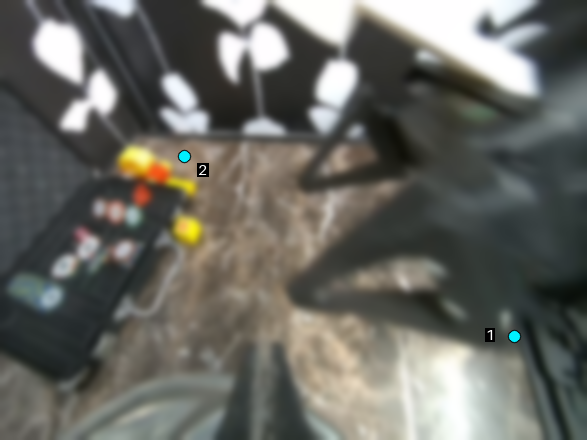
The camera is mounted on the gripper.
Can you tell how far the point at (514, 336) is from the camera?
0.307 meters
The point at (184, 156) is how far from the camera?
0.508 meters
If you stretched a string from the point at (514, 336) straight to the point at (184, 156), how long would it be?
0.578 meters
